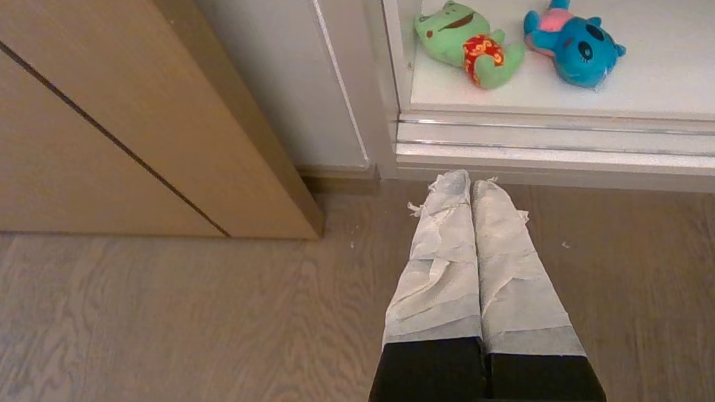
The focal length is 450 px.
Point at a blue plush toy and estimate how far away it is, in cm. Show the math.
Position in the image: (569, 37)
Opposite edges: (544, 13), (608, 74)
Size in pixels = sqrt((608 - 544)**2 + (74 - 13)**2) = 88 px
Real size ~ 15.1 cm
Depth = focal length * real size / size in pixels = 450 * 15.1 / 88 = 77.2 cm
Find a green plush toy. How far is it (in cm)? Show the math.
Position in the image: (461, 44)
Opposite edges: (424, 15), (514, 72)
Size in pixels = sqrt((514 - 424)**2 + (72 - 15)**2) = 107 px
Real size ~ 18.3 cm
Depth = focal length * real size / size in pixels = 450 * 18.3 / 107 = 77.0 cm
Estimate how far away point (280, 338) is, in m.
0.710
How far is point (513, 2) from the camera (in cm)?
87.8
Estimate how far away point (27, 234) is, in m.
0.821
